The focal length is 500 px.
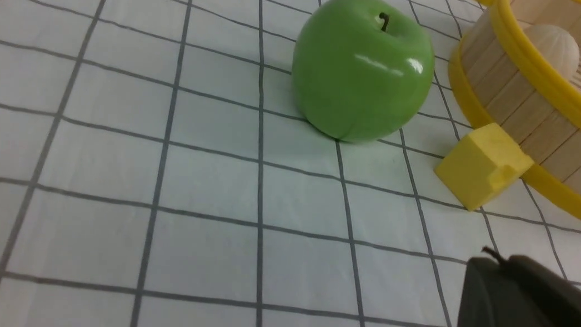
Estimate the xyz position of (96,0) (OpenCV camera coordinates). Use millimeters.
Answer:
(-106, -90, 281)

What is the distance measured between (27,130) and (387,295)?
0.172 m

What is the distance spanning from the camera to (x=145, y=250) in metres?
0.199

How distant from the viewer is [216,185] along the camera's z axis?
23.2 cm

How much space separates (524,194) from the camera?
325 millimetres

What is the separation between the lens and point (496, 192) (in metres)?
0.286

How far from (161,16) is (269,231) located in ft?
0.489

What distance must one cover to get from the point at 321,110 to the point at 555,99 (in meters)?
0.151

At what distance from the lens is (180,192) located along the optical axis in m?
0.222

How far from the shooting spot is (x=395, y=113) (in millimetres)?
260

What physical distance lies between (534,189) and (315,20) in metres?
0.193

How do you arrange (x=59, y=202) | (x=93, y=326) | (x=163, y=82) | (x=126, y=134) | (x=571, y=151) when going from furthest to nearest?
(x=571, y=151), (x=163, y=82), (x=126, y=134), (x=59, y=202), (x=93, y=326)

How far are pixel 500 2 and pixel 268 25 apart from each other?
0.552 feet

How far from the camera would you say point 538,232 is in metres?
0.305

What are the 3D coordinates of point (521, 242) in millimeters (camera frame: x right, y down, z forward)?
(137, 47, 293)

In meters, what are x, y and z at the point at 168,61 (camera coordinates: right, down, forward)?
(-0.065, -0.055, 0.273)

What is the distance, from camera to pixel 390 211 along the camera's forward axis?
26.7 cm

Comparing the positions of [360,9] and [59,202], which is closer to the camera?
[59,202]

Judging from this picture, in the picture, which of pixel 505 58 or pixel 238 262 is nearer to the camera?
pixel 238 262

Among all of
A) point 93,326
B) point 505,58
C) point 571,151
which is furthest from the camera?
point 505,58

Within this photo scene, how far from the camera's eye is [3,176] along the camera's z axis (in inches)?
7.70

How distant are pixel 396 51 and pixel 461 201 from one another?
106 mm

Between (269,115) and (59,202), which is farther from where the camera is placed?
(269,115)
